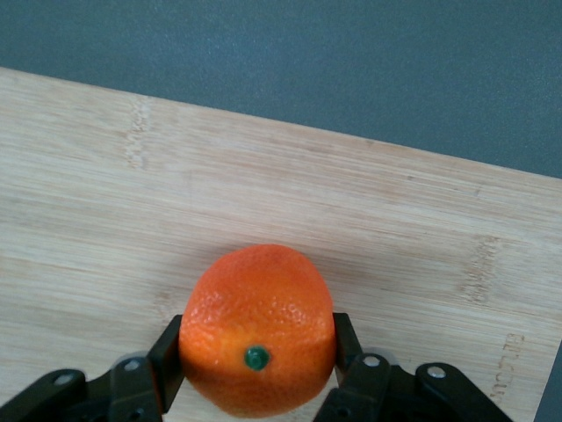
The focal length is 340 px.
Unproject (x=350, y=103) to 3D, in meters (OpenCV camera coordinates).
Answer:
(0.035, -0.057, 0.175)

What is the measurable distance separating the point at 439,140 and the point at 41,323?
231mm

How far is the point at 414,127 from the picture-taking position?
17.7 centimetres

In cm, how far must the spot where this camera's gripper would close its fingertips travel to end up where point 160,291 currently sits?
5.9

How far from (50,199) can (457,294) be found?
214mm

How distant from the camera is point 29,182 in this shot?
166 millimetres

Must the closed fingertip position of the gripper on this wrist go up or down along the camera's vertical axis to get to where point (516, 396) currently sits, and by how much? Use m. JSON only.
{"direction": "down", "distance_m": 0.040}

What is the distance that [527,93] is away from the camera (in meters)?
0.18

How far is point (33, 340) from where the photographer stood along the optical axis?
180 millimetres

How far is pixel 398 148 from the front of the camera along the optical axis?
0.552ft

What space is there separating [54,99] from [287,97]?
112 mm

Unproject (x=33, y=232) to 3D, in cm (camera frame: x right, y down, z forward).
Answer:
(-12.6, 0.9, 17.0)

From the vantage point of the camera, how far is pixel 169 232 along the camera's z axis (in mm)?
171

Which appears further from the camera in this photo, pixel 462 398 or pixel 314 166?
pixel 314 166

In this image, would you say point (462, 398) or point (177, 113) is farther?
point (177, 113)

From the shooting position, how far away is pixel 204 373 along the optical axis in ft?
0.41

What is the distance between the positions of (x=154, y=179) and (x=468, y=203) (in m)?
0.16

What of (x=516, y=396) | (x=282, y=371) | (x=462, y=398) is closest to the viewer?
(x=462, y=398)

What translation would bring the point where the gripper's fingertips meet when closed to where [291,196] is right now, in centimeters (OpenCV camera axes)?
(1.4, -7.1, 0.5)

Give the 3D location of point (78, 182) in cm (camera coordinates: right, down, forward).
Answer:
(-10.1, -1.6, 16.7)

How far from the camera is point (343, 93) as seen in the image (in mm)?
174

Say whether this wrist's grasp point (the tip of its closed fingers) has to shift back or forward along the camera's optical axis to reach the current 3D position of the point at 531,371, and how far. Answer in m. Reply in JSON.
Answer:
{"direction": "forward", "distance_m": 0.024}

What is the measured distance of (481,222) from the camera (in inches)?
6.81

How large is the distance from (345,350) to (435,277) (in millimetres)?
79

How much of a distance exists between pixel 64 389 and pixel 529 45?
246mm

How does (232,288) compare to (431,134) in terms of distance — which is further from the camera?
(431,134)

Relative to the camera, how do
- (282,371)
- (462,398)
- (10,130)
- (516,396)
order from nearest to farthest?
(462,398)
(282,371)
(10,130)
(516,396)
